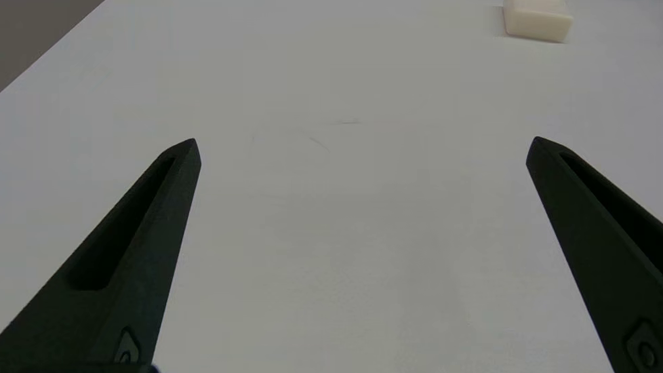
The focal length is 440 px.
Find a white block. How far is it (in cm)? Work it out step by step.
Pixel: (539, 19)
Edge pixels: (503, 8), (571, 17)
Apparent span = sqrt((571 - 503)^2 + (17 - 8)^2) = 69 px
Physical span: about 6.7 cm
Depth = focal length * physical span / apparent span = 440 * 6.7 / 69 = 42.7 cm
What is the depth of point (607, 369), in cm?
19.7
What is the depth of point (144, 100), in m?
0.35
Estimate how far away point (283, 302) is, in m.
0.22
